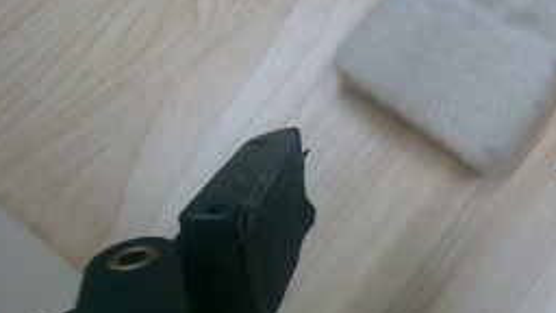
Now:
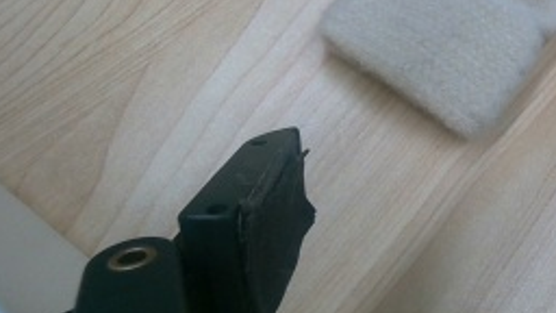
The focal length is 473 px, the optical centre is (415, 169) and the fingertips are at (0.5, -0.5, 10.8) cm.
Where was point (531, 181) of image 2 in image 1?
[546, 215]
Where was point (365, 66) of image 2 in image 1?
[382, 101]
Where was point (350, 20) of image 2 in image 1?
[366, 55]
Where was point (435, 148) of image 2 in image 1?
[450, 183]
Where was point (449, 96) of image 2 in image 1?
[466, 132]
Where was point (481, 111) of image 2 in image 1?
[497, 147]
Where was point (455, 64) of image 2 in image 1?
[470, 99]
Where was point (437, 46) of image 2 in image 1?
[453, 81]
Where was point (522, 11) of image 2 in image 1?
[536, 45]
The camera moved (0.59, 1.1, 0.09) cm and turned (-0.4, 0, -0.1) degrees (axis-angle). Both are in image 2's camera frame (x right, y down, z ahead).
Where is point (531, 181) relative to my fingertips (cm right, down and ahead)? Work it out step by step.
Match in image 1: (546, 215)
Lens distortion: small
Corrected for the turn = (546, 215) rotated by (0.4, 0, 0.1) degrees = (546, 212)
Shift in y = 212 - 181 = 31 px
Pixels from centre = 212 - 169 = 43 px
Depth = (focal length * move down - pixels from centre * move ahead) / shift = (473 * 1.1 - 43 * 0.09) / 31 = (520.3 - 3.87) / 31 = 516.43 / 31 = 16.7 cm
Right of the camera = (x - centre x) * depth / focal length = (531 - 415) * 16.7 / 473 = 4.1 cm
Down from the camera = (y - centre y) * depth / focal length = (181 - 169) * 16.7 / 473 = 0.4 cm
From the fingertips = (right, down, depth) - fingertips = (4.1, 0.4, 16.7) - (0.5, -0.5, 10.8) = (3.6, 0.9, 5.9) cm
Would closing now pinch that exact spot? no
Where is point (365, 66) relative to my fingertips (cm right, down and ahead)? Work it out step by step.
Match in image 1: (382, 101)
Lens distortion: small
Corrected for the turn = (382, 101) rotated by (0.4, 0, 0.1) degrees = (382, 98)
Shift in y = 98 - 66 = 32 px
Pixels from centre = 98 - 169 = -71 px
Depth = (focal length * move down - pixels from centre * move ahead) / shift = (473 * 1.1 - (-71) * 0.09) / 32 = (520.3 - (-6.39)) / 32 = 526.69 / 32 = 16.5 cm
Right of the camera = (x - centre x) * depth / focal length = (365 - 415) * 16.5 / 473 = -1.7 cm
Down from the camera = (y - centre y) * depth / focal length = (66 - 169) * 16.5 / 473 = -3.6 cm
From the fingertips = (right, down, depth) - fingertips = (-1.7, -3.6, 16.5) - (0.5, -0.5, 10.8) = (-2.2, -3.1, 5.7) cm
Would closing now pinch that exact spot? no
